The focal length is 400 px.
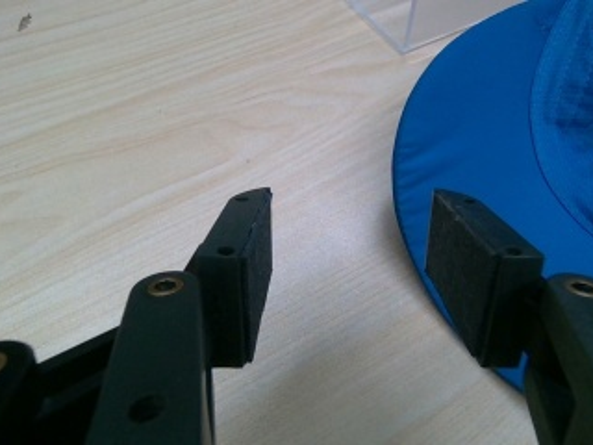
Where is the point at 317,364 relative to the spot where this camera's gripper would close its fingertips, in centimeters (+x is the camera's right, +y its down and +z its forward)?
(-1.1, 4.5, 2.2)

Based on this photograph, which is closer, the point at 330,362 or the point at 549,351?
the point at 549,351

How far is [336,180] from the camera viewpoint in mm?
171

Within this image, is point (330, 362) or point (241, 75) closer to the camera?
point (330, 362)

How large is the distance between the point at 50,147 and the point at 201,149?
6.8cm

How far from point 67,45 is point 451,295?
0.780 ft

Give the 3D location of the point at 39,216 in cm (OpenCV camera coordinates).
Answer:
(-10.4, -0.3, 16.9)

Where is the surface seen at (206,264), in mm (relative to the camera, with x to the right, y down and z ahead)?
(-16, 8, 76)

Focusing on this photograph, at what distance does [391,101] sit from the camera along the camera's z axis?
0.19 m

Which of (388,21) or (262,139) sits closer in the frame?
(262,139)

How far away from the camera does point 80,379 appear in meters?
0.07

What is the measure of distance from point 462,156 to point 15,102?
0.688 ft

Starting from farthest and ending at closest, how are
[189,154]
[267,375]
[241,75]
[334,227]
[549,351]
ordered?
1. [241,75]
2. [189,154]
3. [334,227]
4. [267,375]
5. [549,351]

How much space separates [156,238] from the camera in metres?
0.16

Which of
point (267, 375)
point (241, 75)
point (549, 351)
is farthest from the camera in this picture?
point (241, 75)

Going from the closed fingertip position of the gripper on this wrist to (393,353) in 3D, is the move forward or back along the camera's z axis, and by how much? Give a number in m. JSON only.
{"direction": "forward", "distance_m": 0.022}

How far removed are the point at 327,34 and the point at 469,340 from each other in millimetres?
190

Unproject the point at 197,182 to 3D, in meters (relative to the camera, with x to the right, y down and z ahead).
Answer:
(-0.042, -0.017, 0.174)

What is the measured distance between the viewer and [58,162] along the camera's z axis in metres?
0.18

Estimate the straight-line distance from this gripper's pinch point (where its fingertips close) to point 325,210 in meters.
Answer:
0.05

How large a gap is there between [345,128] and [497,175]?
0.229 ft

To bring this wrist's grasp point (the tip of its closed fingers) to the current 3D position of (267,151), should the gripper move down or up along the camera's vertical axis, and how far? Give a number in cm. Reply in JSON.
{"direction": "up", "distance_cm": 3.4}

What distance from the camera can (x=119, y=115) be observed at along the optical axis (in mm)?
197

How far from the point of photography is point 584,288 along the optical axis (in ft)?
0.23

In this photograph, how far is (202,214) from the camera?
0.17 meters

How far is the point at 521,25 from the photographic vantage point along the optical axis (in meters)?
0.15
